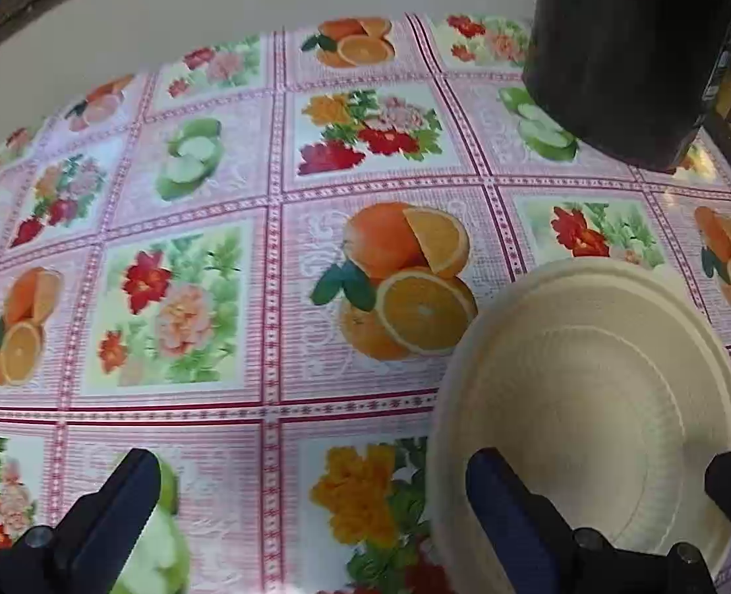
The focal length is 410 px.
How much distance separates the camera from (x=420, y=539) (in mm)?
137

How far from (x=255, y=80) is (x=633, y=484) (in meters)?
0.361

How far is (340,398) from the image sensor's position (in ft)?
0.549

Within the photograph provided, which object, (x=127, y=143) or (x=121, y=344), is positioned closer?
(x=121, y=344)

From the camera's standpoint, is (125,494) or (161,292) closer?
(125,494)

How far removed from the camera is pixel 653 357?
0.477 feet

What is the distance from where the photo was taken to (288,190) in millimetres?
226

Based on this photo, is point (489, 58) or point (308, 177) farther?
point (489, 58)

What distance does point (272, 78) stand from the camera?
28.6cm

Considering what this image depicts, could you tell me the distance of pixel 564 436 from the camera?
0.153 metres

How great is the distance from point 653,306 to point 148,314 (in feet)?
0.788

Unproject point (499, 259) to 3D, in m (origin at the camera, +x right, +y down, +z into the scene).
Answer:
(0.068, -0.020, 0.197)

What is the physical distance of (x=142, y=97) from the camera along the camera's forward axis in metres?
0.293

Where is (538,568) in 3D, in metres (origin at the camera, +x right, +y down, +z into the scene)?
(0.040, 0.057, 0.068)

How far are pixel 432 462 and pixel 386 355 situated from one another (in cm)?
7.2

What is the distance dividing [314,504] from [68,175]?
313 mm

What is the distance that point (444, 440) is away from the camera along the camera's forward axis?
0.111 metres

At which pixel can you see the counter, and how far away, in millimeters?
(200, 358), 179 millimeters

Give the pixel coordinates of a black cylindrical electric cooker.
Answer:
[641,16]
